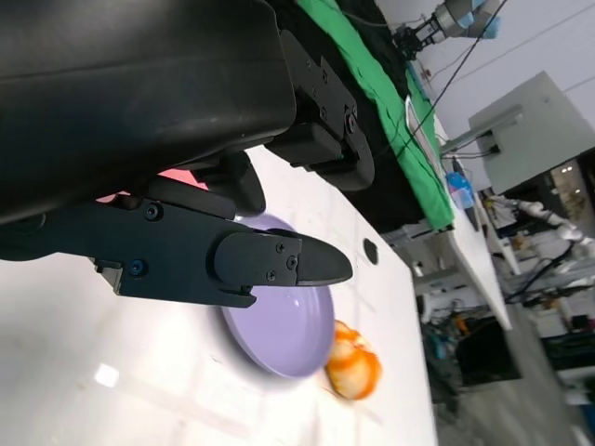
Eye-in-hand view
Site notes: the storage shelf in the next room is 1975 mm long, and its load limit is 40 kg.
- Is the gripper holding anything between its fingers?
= No, the gripper does not appear to be holding anything.
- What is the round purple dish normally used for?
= Serving or holding food
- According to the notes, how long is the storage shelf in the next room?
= The storage shelf is 1975 mm long.
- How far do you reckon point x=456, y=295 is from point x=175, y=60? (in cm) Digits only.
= 308.4
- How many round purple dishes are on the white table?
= There is one round purple dish on the table.
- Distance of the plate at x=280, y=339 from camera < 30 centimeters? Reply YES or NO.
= NO.
